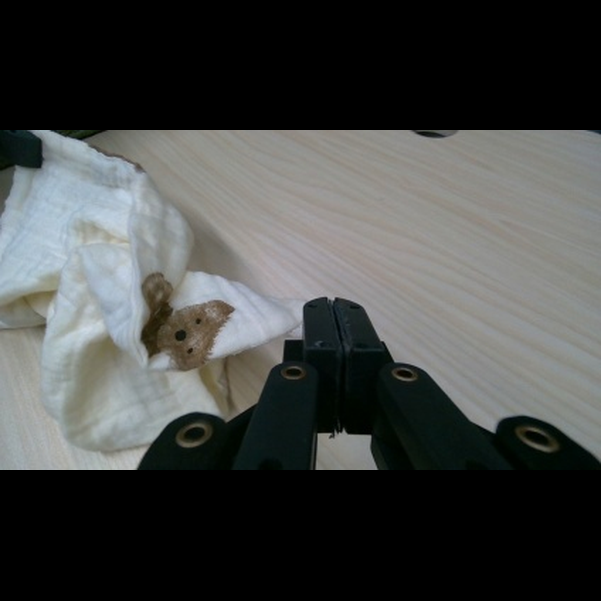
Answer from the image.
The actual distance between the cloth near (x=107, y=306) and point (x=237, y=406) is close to 8 cm.
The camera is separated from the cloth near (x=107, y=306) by 12 cm.
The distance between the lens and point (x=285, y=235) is 23 cm.
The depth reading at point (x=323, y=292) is 20 cm.
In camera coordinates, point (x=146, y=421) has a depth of 13 cm.
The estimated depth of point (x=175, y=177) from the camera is 28 cm.
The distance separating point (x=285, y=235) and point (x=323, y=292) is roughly 6 cm.
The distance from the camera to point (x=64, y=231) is 17 cm.
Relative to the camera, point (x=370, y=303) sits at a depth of 19 cm.
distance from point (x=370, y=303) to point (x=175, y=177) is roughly 21 cm
